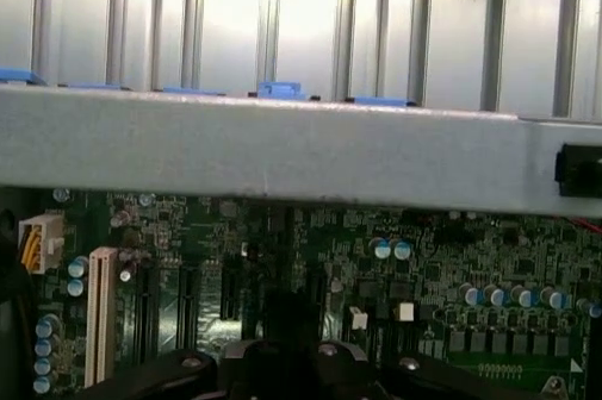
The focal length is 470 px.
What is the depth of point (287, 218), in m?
0.228
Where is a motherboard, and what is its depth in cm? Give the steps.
Location: (488, 294)
Edge pixels: (38, 293), (598, 303)
Size in the image = sqrt((598 - 38)^2 + (303 - 293)^2) = 560 px
Actual size: about 27.3 cm
Depth = focal length * actual size / size in the image = 470 * 27.3 / 560 = 22.9 cm
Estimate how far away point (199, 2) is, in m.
0.246
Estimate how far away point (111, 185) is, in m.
0.077
